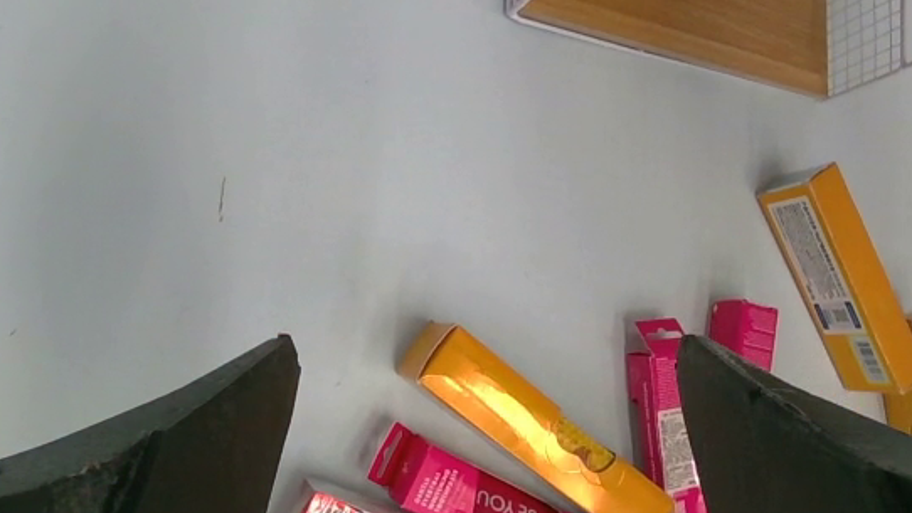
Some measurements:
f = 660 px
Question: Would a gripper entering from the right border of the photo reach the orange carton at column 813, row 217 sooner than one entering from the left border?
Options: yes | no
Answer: yes

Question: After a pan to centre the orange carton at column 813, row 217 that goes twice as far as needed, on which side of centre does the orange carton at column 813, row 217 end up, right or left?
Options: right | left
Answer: left

